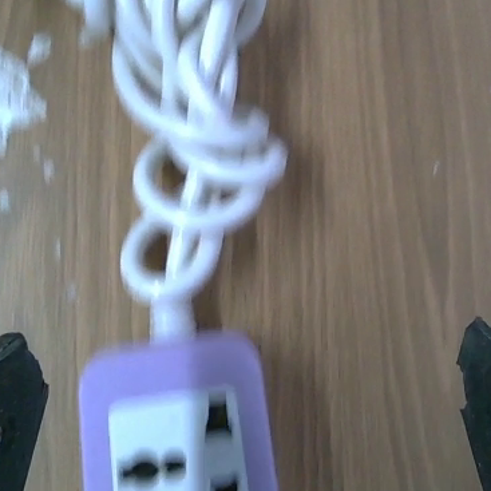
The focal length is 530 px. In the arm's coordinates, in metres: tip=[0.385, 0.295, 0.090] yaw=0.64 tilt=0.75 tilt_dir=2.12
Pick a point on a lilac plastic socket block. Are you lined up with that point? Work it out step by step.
Lilac plastic socket block: at (213, 360)
Where the gripper would land if lowered vertically: (238, 353)
Error right in the image ≈ -0.007 m
Error up in the image ≈ -0.001 m
Image right, in the arm's axes = (cos(yaw), sin(yaw)) = (cos(0.64), sin(0.64)) = (0.802, 0.597)
Image up, in the arm's axes = (-sin(yaw), cos(yaw)) = (-0.597, 0.802)
Move = error right × image right + error up × image up = -0.007 × (0.802, 0.597) + (-0.001) × (-0.597, 0.802) = (-0.005, -0.005) m
Goal = tip + move = (0.385, 0.295) + (-0.005, -0.005) = (0.380, 0.290) m
Length of the move = √((-0.005)² + (-0.005)²) = 0.007 m
Lined up (within 0.02 m)? 0.007 < 0.02, so yes
